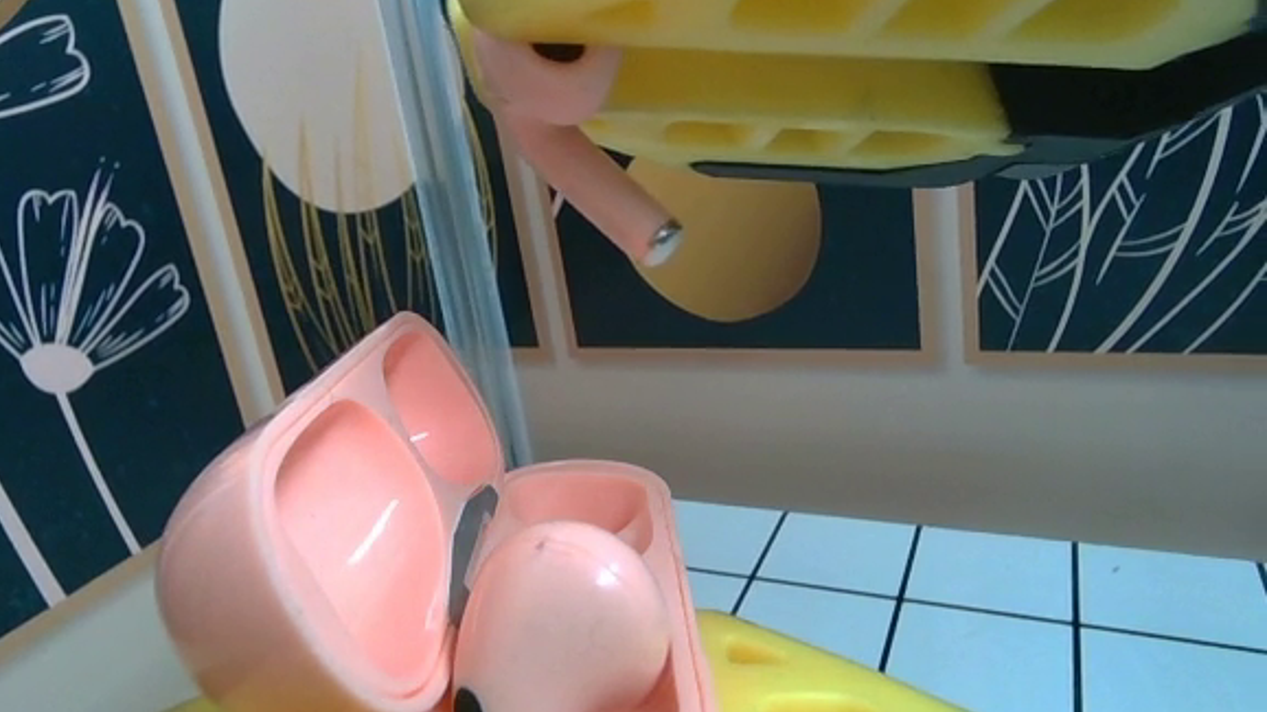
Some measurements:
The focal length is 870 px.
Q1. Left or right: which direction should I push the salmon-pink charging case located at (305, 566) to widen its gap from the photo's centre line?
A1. left

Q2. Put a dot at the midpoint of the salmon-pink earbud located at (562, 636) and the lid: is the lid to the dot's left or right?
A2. left

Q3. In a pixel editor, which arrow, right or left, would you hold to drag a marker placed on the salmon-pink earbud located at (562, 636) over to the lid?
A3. left

